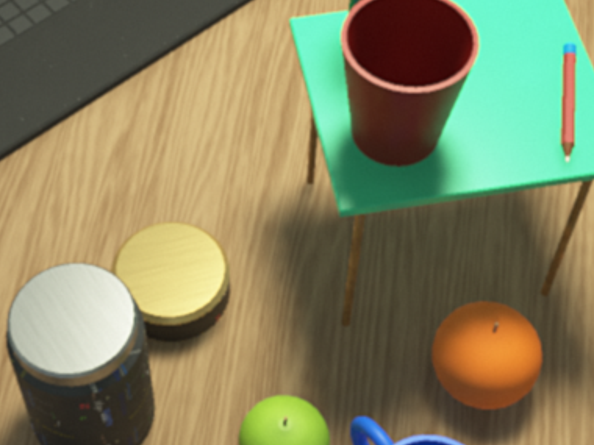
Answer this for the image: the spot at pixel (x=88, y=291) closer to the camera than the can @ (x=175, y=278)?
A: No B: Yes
B: Yes
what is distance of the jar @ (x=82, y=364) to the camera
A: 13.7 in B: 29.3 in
B: 29.3 in
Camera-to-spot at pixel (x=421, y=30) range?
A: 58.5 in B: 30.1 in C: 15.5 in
B: 30.1 in
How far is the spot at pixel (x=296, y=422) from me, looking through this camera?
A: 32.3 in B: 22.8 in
A: 32.3 in
